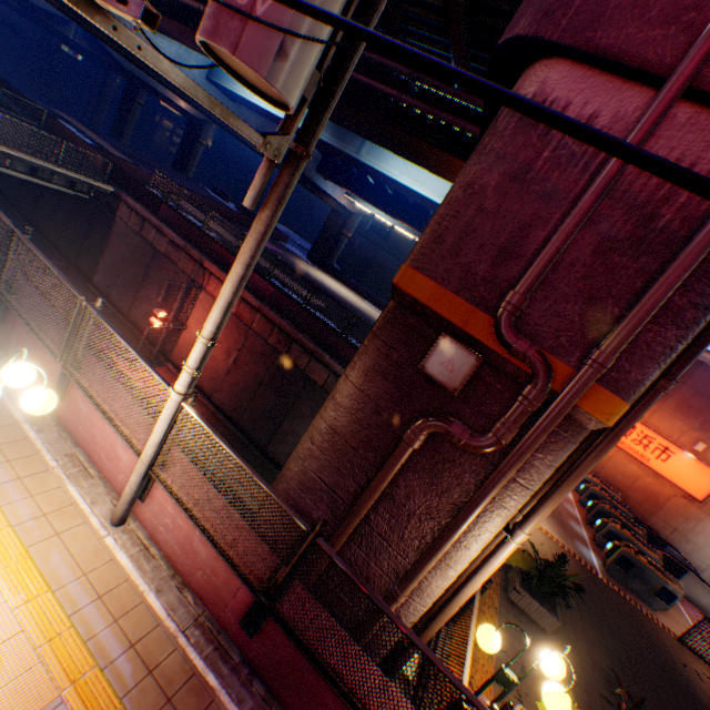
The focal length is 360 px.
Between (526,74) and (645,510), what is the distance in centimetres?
2179

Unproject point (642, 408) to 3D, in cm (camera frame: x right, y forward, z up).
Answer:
(347, 428, -65)

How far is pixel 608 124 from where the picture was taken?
390 centimetres

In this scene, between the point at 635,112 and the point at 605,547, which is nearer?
the point at 635,112

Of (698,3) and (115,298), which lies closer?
(698,3)

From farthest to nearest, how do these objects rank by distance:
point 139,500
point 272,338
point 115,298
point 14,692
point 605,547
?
1. point 115,298
2. point 272,338
3. point 605,547
4. point 139,500
5. point 14,692

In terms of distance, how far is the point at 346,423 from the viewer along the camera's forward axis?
542 cm

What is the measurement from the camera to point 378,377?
5176 mm

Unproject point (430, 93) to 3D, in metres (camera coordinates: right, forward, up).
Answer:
(1.87, 8.73, 6.42)

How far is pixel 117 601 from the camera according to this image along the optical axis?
4262 millimetres

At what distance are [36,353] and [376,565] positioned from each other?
667 cm

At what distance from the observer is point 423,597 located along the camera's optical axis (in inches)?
200

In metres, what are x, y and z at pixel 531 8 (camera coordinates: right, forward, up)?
(2.06, 4.13, 4.04)

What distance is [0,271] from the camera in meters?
6.11

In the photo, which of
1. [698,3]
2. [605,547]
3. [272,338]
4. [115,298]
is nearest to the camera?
[698,3]

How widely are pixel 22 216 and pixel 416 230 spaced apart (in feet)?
92.0

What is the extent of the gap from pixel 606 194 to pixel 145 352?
19734 mm

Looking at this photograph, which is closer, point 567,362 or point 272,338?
point 567,362

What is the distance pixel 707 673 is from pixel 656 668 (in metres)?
2.88

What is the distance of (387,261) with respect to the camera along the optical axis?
48562 millimetres

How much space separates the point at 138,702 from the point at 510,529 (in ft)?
15.6

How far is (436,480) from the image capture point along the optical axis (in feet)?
16.1

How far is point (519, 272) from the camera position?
431 cm
